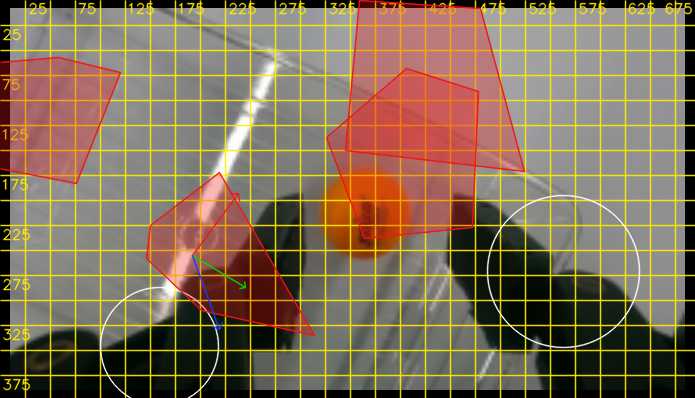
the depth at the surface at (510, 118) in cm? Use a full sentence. The photo places the surface at (510, 118) at a depth of 18.3 cm.
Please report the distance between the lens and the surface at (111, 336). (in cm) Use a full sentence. The surface at (111, 336) lies at roughly 18.7 cm from the camera.
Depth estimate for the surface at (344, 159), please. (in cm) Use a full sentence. Looking through the camera, the surface at (344, 159) is about 18.4 cm away.
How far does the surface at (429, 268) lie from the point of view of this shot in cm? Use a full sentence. From the viewpoint of this photo, the surface at (429, 268) is 18.3 cm away.
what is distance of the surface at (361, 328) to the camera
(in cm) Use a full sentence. The range from the camera to the surface at (361, 328) is 18.4 cm.
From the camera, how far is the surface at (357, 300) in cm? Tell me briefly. The depth of the surface at (357, 300) is 18.3 cm.
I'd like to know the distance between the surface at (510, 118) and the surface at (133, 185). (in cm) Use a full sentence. The distance of the surface at (510, 118) from the surface at (133, 185) is about 20.5 cm.
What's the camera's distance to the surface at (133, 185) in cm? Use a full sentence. The range from the camera to the surface at (133, 185) is 18.5 cm.
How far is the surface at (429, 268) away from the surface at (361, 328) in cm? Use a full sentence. The Euclidean distance from the surface at (429, 268) to the surface at (361, 328) measures 4.9 cm.
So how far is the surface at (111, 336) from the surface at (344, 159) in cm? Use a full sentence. In the real scene, the surface at (111, 336) and the surface at (344, 159) are separated by 15.9 cm, point to point.
